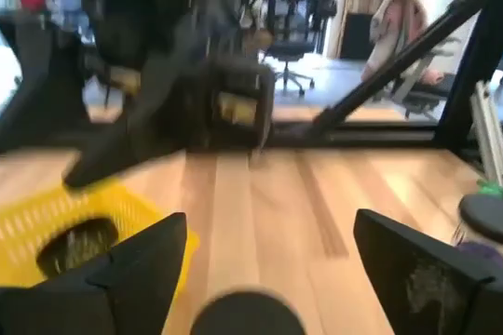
image from the wrist: is it up or down to get on the yellow slatted plastic basket at column 6, row 236
Answer:
down
distance left right from fingers to the yellow slatted plastic basket at column 6, row 236, in mm? No need to be exact.
Answer:
209 to the left
Forward distance along the tool axis, fingertips to the yellow slatted plastic basket at column 6, row 236, in mm? No need to be exact. Number only.
Answer:
115
